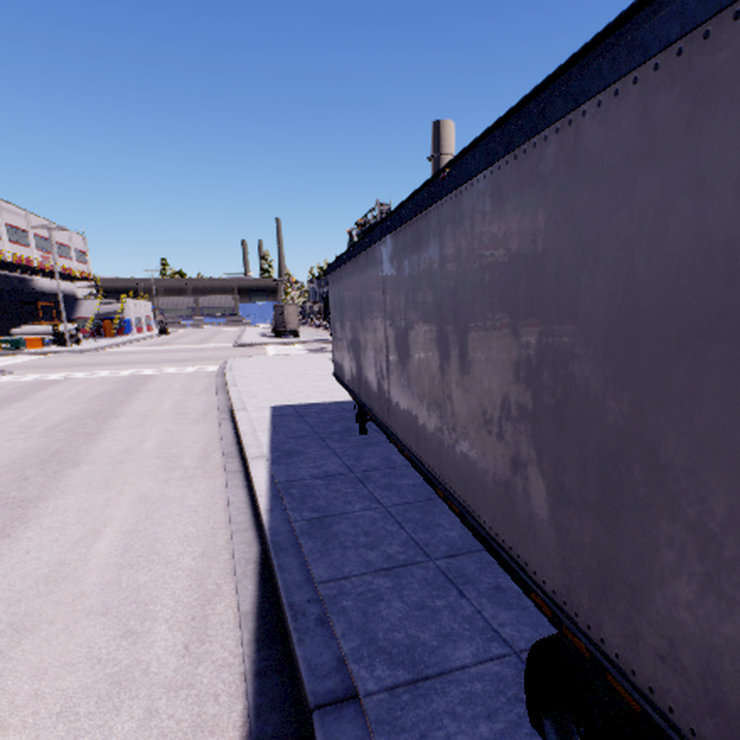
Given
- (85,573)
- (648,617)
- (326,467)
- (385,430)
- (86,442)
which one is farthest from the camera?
(86,442)

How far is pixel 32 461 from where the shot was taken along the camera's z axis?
474 inches

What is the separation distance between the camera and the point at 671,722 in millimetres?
1852

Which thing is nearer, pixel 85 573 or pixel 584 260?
pixel 584 260

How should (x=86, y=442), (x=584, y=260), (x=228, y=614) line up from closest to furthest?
(x=584, y=260) → (x=228, y=614) → (x=86, y=442)

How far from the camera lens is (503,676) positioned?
3.62 metres

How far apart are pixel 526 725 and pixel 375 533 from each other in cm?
339

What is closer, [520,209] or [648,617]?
[648,617]

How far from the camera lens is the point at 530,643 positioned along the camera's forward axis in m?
3.98

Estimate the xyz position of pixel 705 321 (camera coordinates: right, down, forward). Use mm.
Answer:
(1125, -164, 1709)

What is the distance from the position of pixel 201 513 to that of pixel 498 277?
6440 millimetres

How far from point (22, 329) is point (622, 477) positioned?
70.0 m

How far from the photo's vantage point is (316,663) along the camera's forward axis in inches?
156

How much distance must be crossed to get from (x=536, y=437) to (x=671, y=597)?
1.23m

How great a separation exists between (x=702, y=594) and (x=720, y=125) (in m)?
1.56

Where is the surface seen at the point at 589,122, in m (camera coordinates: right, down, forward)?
(0.97, -1.07, 2.39)

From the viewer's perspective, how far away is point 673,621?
73.0 inches

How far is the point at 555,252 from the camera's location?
2.71 meters

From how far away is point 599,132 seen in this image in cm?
231

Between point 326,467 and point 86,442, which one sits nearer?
point 326,467

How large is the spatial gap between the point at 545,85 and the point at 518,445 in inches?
76.2

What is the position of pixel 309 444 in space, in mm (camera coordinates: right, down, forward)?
(-1177, 1552, 11119)

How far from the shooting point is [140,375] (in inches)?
1124
